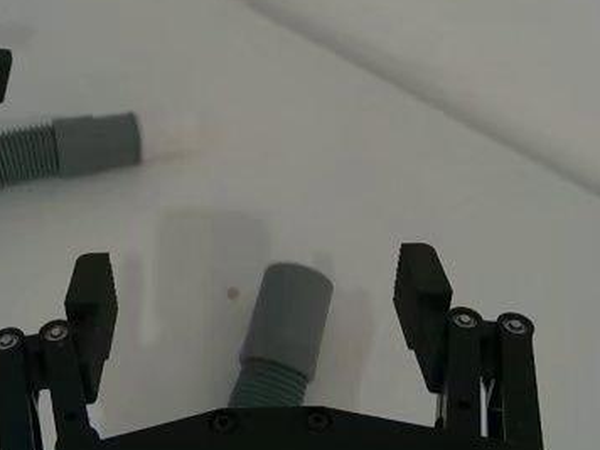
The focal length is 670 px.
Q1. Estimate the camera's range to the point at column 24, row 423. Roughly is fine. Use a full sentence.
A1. The camera is separated from the point at column 24, row 423 by 12 cm.

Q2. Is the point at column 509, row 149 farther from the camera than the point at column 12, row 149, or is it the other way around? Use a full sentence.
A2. When the point at column 509, row 149 and the point at column 12, row 149 are compared by camera distance, the farther is the point at column 509, row 149.

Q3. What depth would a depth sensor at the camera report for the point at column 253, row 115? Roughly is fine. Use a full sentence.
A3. From the lens, the point at column 253, row 115 is about 30 cm away.

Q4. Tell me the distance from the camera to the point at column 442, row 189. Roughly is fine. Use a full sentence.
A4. The depth of the point at column 442, row 189 is 28 cm.

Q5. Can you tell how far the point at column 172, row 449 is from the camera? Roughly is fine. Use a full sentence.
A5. The distance between the camera and the point at column 172, row 449 comes out to 11 cm.

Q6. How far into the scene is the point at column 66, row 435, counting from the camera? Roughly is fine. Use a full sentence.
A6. The distance between the camera and the point at column 66, row 435 comes out to 12 cm.

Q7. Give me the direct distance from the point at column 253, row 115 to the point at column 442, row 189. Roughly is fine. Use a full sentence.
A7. From the point at column 253, row 115 to the point at column 442, row 189 it is 9 cm.

